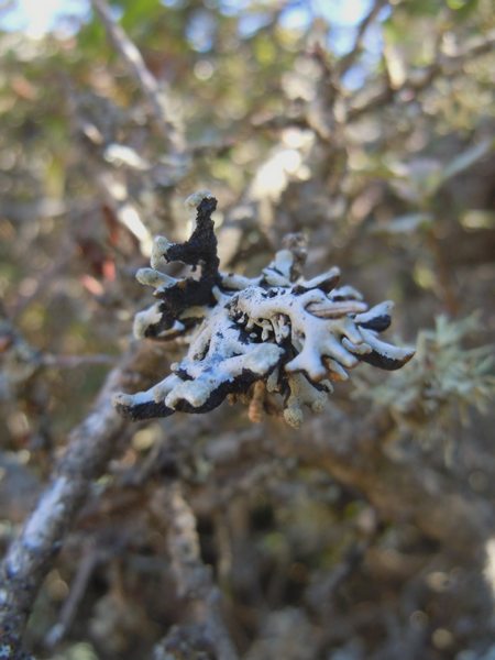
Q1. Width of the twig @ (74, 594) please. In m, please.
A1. 0.003 m

